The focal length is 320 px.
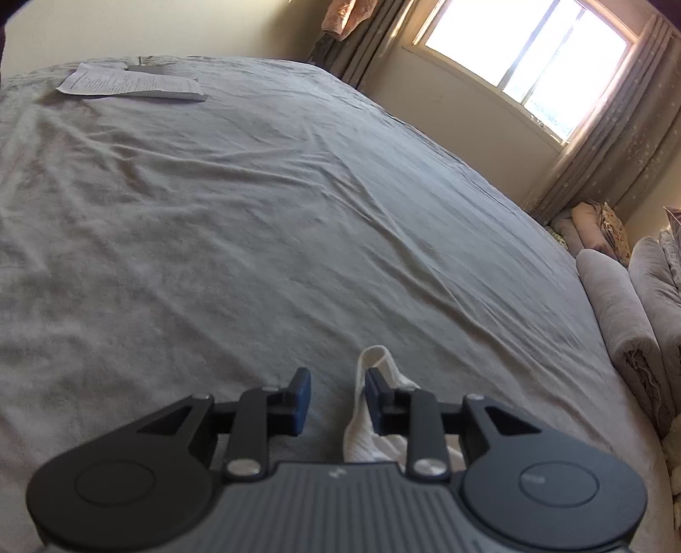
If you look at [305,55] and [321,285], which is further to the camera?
[305,55]

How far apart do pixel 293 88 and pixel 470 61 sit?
186.8cm

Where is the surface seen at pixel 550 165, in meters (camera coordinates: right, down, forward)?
(1.510, -0.942, 1.722)

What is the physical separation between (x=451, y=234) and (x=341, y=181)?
191mm

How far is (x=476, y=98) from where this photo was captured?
1.76 metres

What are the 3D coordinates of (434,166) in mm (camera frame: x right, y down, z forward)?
(261, -353, 771)

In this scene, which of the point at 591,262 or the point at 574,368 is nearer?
the point at 574,368

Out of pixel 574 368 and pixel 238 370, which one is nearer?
pixel 238 370

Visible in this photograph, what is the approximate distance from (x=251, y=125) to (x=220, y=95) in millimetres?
149

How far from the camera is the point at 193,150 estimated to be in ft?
0.98

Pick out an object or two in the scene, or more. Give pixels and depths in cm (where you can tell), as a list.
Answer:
- grey bed sheet (256,221): 26.2 cm
- window (524,51)

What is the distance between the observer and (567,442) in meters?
0.06

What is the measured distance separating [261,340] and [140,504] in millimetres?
144

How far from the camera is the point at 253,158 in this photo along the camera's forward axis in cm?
34.0

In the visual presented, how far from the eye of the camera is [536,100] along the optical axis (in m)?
1.65

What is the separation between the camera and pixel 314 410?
0.17 metres

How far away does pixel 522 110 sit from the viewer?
1689 millimetres

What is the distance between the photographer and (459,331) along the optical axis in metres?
0.29
